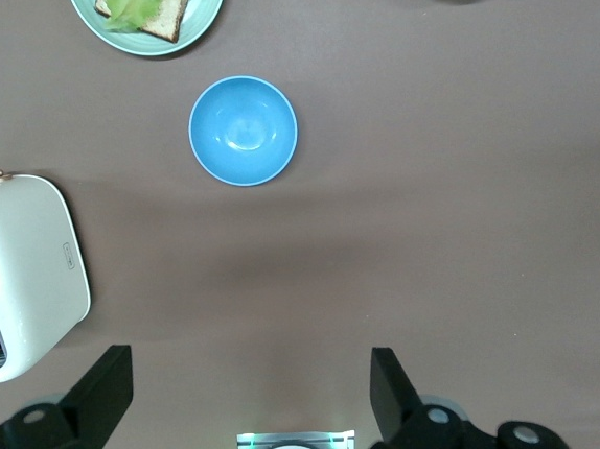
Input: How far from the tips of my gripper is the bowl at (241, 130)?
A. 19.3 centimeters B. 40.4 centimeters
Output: B.
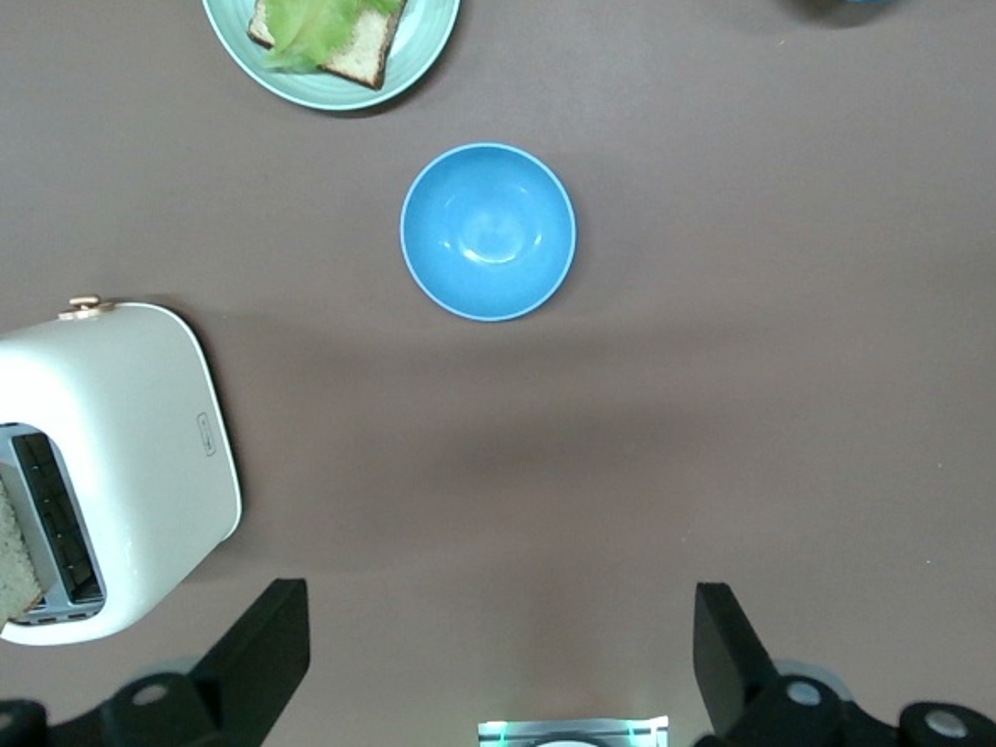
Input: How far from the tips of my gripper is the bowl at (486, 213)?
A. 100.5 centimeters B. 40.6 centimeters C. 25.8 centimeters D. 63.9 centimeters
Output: B.
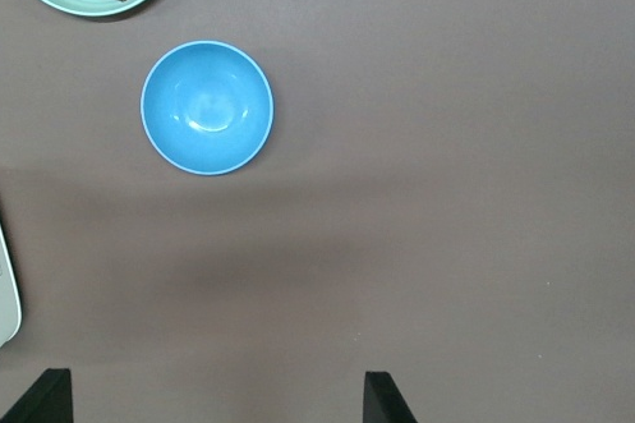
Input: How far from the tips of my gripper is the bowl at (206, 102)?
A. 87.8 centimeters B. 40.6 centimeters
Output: B.
